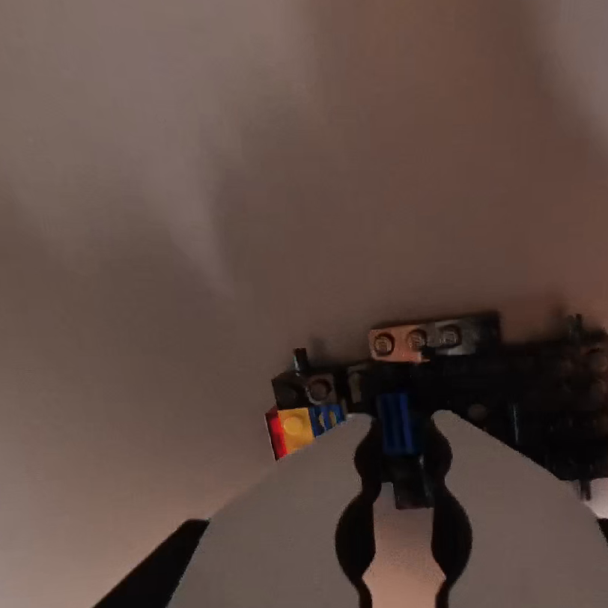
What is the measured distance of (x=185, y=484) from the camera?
17.6 centimetres

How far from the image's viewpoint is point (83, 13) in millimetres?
167

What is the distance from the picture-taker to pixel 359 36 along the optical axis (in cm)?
14.7

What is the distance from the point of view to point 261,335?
0.533 ft

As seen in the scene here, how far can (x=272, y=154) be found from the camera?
15.6 cm

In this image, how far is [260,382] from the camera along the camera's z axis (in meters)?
0.164

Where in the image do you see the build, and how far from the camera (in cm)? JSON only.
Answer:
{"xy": [541, 403], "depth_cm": 13.3}

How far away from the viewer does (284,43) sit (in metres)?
0.152

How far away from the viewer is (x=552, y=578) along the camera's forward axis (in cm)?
7.3
